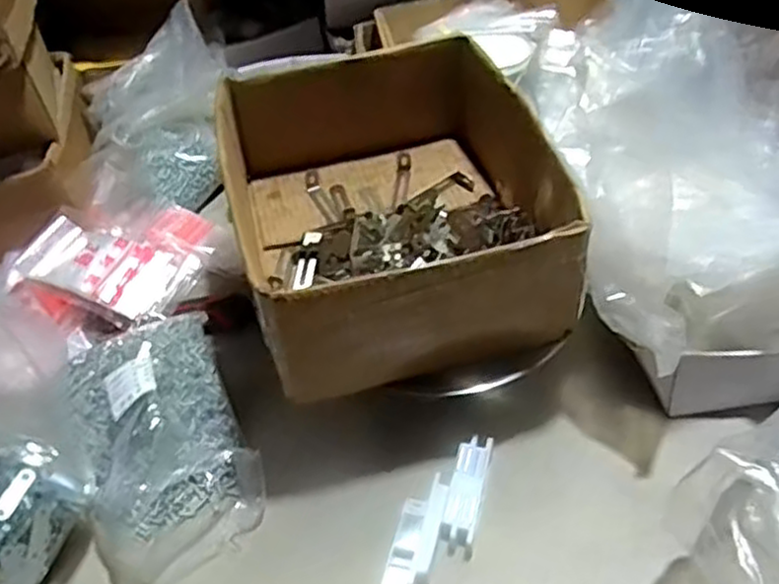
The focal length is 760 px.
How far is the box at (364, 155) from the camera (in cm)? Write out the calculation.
Edges: (238, 248), (565, 166)
Physical span ≈ 30.2 cm
Span in the image = √((565 − 238)² + (248 − 166)²) = 337 px
Depth = focal length × physical span ÷ span in the image = 760 × 30.2 ÷ 337 = 68.1 cm
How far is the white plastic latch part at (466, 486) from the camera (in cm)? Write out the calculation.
Edges: (478, 436), (453, 549)
Physical span ≈ 9.2 cm
Span in the image = √((478 − 453)² + (549 − 436)²) = 116 px
Depth = focal length × physical span ÷ span in the image = 760 × 9.2 ÷ 116 = 60.3 cm
